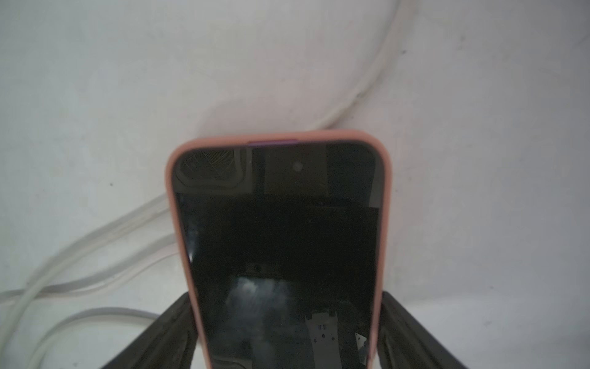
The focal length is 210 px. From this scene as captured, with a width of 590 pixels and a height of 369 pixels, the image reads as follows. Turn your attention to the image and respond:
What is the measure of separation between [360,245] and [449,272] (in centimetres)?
5.1

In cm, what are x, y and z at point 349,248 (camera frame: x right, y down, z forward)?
(2.3, 2.1, 7.4)

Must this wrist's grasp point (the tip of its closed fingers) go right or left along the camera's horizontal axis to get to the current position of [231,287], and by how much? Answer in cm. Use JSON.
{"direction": "left", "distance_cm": 2.2}

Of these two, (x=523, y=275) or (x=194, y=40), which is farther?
(x=523, y=275)

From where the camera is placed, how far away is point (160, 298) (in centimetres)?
10.3

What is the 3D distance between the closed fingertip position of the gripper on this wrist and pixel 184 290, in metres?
0.051

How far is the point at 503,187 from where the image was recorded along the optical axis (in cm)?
7.8

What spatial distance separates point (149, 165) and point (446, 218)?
0.120 m

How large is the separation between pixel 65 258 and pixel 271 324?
10.2cm

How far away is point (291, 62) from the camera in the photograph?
0.225 ft

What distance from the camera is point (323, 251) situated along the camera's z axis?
7.5 cm

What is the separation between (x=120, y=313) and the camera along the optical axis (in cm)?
10.7

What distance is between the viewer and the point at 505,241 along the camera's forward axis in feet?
0.277

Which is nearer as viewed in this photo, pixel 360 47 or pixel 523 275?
pixel 360 47

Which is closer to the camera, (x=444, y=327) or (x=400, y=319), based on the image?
(x=400, y=319)

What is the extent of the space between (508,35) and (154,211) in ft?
0.455

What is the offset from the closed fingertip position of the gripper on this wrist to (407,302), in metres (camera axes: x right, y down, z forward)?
(0.056, 0.001, 0.001)

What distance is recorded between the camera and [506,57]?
0.065 meters

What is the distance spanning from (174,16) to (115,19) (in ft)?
0.066

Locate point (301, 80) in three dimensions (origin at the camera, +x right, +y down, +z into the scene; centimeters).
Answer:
(0.5, -3.3, 7.0)

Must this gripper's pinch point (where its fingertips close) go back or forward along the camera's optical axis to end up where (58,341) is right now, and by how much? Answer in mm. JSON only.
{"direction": "forward", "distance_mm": 20}

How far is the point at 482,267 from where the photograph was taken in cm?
8.9

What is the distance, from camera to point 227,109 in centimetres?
7.4

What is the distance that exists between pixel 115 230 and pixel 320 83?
10.4 centimetres

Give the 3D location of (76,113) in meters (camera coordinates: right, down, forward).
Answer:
(-0.079, -0.025, 0.077)
